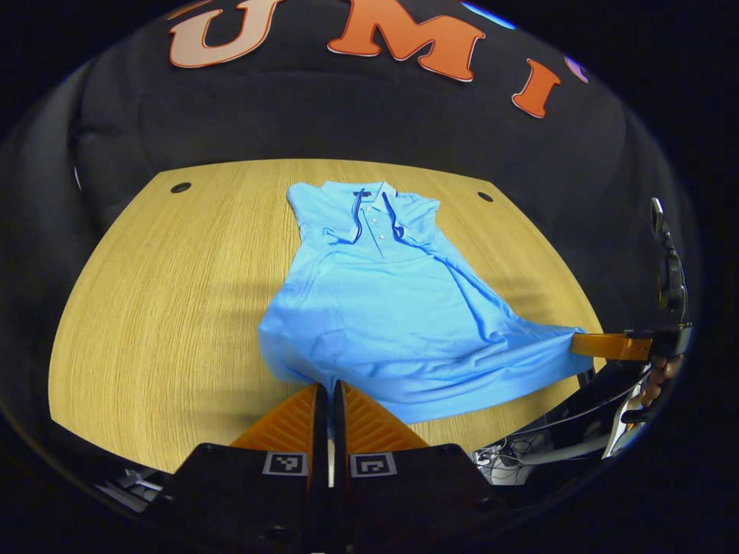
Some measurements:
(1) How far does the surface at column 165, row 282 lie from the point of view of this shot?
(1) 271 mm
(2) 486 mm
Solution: (1) 271 mm
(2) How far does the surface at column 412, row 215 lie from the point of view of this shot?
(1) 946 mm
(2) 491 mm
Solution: (2) 491 mm
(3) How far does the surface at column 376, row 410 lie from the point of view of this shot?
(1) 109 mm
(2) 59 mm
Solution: (1) 109 mm
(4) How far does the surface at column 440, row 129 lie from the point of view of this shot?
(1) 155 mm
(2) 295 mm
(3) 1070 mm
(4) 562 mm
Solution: (4) 562 mm
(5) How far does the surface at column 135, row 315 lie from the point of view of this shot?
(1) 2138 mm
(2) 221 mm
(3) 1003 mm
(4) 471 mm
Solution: (2) 221 mm
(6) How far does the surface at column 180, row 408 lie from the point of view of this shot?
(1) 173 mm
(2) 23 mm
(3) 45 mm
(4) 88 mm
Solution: (1) 173 mm
